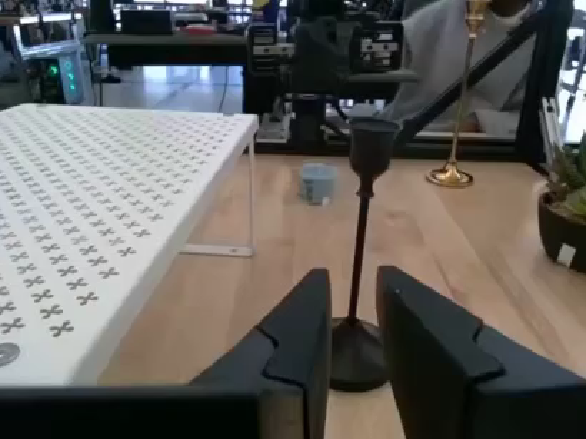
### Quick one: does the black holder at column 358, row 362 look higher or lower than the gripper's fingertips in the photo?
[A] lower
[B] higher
A

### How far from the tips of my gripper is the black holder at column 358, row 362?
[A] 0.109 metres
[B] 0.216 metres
B

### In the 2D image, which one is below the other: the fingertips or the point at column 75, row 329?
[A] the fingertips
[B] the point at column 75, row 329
B

